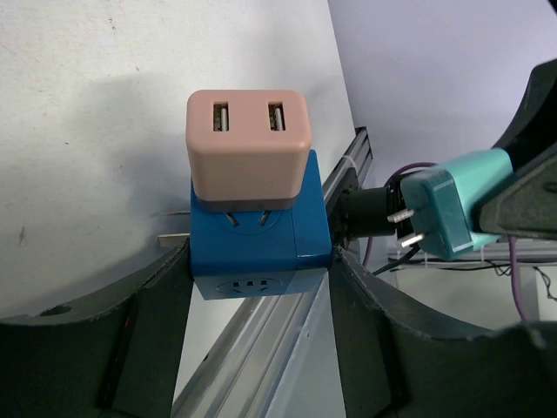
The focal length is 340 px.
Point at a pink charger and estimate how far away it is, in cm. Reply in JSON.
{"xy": [248, 137], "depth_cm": 10.6}
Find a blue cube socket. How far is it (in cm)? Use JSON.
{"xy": [246, 252], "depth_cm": 13.5}
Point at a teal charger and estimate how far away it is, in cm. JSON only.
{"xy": [441, 193], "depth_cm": 14.9}
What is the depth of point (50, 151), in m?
0.130
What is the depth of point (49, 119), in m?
0.131
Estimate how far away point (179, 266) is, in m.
0.121
